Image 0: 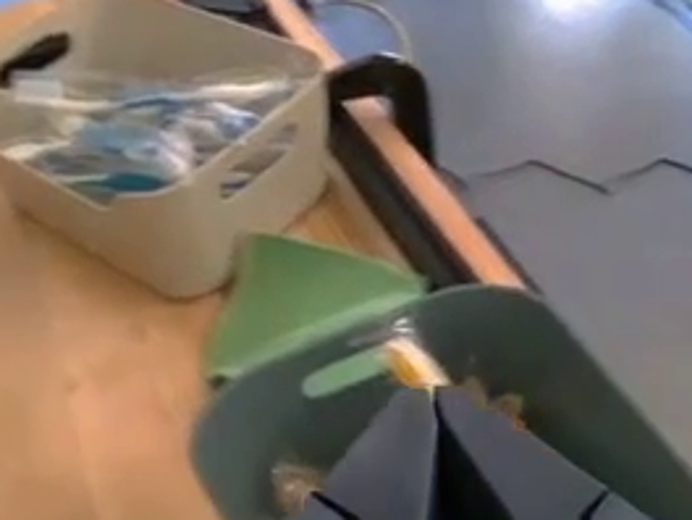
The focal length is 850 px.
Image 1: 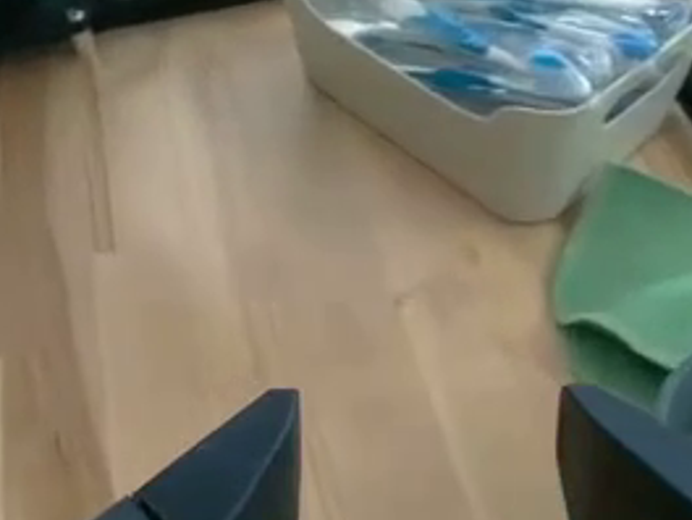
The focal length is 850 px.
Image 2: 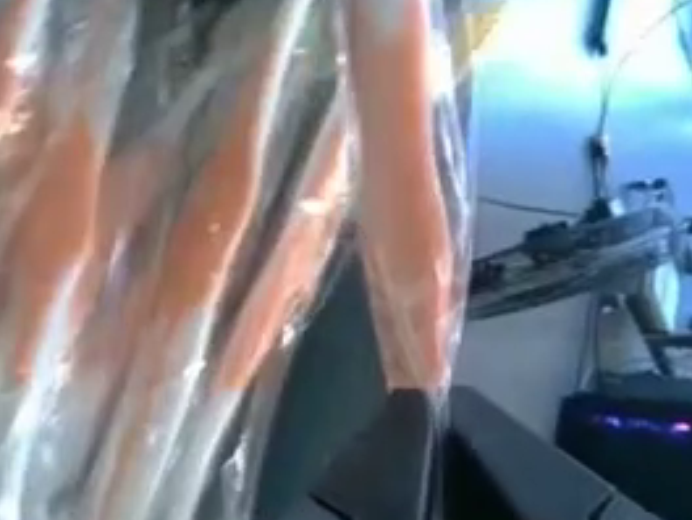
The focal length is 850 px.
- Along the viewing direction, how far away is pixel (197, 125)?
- Around 18 cm.
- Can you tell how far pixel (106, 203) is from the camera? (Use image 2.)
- Estimated at 15 cm.
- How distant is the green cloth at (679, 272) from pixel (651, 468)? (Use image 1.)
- About 32 cm apart.
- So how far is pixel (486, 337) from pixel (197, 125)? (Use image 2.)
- The distance is about 220 cm.
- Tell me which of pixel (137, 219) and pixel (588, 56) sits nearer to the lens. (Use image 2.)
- It's pixel (137, 219).
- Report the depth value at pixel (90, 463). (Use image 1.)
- Looks like 34 cm.
